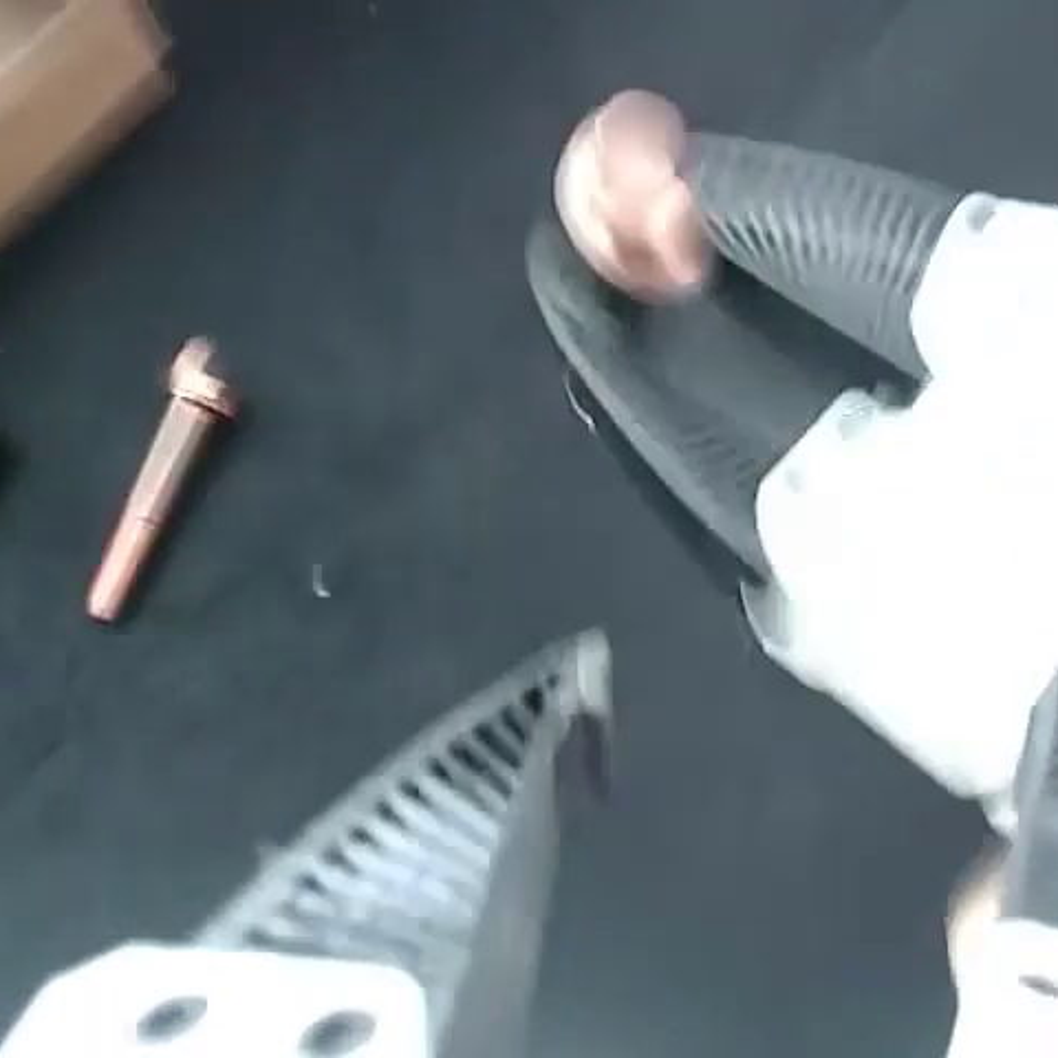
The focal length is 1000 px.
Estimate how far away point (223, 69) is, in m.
0.323
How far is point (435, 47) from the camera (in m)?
0.335
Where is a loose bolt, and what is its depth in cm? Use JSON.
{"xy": [157, 472], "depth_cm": 28.0}
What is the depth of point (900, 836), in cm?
28.9
